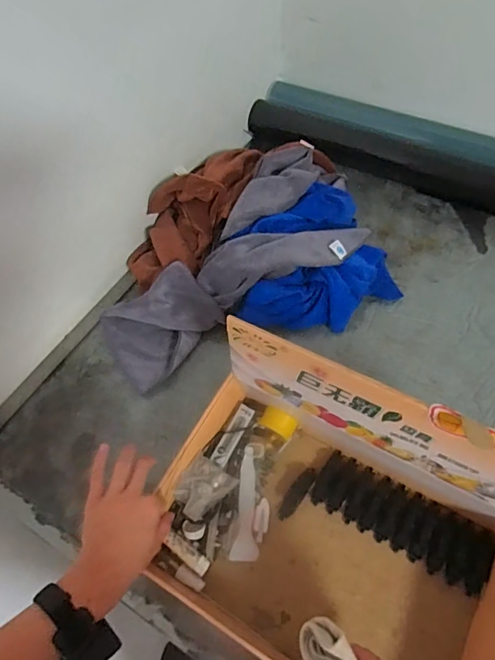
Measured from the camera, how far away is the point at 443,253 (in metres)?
0.917

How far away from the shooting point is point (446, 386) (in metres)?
0.753

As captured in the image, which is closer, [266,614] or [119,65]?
[266,614]

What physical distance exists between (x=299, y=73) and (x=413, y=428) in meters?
1.011

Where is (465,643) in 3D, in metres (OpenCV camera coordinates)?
(0.263, 0.378, 0.547)

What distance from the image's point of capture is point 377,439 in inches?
21.84

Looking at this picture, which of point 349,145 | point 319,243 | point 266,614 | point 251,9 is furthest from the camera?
point 349,145

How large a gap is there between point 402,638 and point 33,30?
94.2 centimetres

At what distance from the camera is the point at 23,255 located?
77.1 centimetres

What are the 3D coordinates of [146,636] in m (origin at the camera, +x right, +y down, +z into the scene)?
(-0.291, 0.884, 1.307)

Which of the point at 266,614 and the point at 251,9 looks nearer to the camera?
the point at 266,614

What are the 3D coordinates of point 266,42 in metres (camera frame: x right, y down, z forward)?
(0.044, -0.670, 1.056)

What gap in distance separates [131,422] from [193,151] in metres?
0.623

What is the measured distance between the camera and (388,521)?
61.9 centimetres

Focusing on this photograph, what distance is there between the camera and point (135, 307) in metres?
0.798

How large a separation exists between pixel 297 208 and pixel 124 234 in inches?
13.77

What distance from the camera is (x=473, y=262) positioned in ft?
2.949

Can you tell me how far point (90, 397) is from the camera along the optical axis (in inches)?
30.44

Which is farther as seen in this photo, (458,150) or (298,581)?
(458,150)

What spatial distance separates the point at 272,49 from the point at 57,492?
1.056 m

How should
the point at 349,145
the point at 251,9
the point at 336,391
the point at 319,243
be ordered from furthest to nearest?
the point at 349,145
the point at 251,9
the point at 319,243
the point at 336,391

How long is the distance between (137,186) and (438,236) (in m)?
0.627

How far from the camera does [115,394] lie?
30.26 inches
